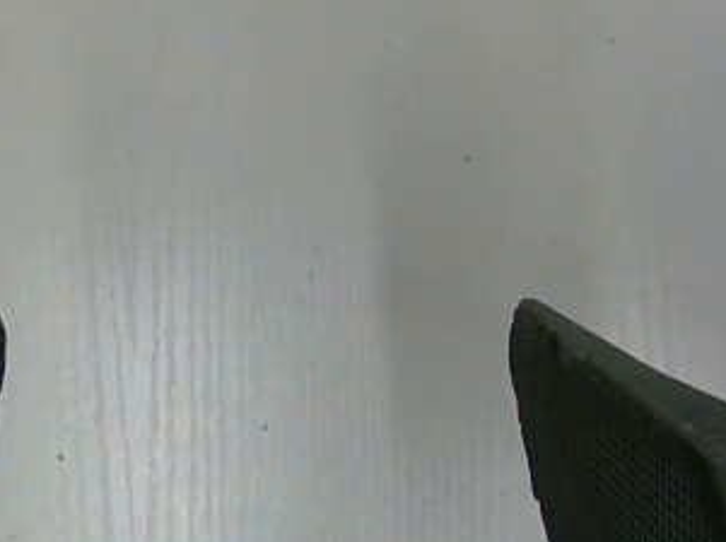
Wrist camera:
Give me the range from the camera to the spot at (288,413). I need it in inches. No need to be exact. Its depth is about 10 inches.
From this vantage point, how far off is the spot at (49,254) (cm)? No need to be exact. 27 centimetres, roughly.
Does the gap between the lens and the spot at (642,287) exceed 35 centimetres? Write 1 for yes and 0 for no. 0
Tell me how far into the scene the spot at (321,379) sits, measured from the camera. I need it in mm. 263 millimetres from the camera.
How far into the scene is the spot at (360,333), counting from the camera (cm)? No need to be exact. The depth is 26 centimetres.
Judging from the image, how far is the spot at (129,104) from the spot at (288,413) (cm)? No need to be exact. Looks like 10 centimetres.
